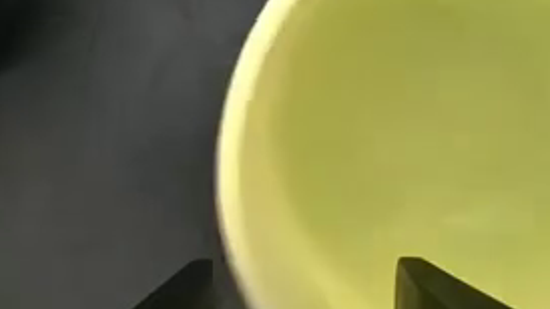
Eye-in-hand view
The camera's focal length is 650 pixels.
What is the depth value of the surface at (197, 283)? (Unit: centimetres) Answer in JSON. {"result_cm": 9.2}
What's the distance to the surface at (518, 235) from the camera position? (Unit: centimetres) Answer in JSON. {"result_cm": 14.5}
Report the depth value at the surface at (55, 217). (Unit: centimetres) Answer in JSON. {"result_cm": 18.2}
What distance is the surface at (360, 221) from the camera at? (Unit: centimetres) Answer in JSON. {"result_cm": 15.0}
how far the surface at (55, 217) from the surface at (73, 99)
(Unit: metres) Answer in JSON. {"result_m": 0.034}
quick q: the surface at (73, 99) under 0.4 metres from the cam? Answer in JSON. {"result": true}
